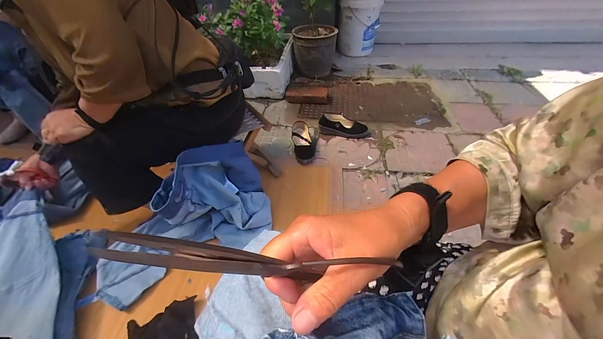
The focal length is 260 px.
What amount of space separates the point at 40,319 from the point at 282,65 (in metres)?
1.330

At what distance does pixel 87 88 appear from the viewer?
50.2 cm

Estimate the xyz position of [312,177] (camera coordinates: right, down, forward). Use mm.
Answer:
(46, 32, 1045)

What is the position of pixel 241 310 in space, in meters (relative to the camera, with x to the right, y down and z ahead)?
(-0.071, 0.166, 0.302)

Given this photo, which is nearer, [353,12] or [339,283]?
[339,283]

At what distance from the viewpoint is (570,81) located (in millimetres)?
1522

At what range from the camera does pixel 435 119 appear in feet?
4.308

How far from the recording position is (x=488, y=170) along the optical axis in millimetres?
261

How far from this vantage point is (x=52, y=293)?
0.639 meters

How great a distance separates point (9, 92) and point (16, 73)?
0.085 metres

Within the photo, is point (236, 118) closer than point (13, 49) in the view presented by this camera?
Yes

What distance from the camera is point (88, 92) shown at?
503 millimetres

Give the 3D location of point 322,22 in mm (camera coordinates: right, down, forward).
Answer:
(146, -994, 1739)

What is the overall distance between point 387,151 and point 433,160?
0.607 feet

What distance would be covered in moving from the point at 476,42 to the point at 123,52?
96.42 inches

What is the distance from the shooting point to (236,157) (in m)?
0.760

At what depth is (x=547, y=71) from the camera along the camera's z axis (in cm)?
163.0

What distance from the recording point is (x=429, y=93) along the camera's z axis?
149.5 cm

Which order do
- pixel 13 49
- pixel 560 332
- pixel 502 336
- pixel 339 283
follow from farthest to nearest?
1. pixel 13 49
2. pixel 502 336
3. pixel 560 332
4. pixel 339 283

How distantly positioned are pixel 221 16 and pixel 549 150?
1.625 m

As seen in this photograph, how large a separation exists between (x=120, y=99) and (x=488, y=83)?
190.4cm

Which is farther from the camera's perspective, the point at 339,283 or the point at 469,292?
the point at 469,292

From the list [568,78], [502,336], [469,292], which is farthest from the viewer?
[568,78]
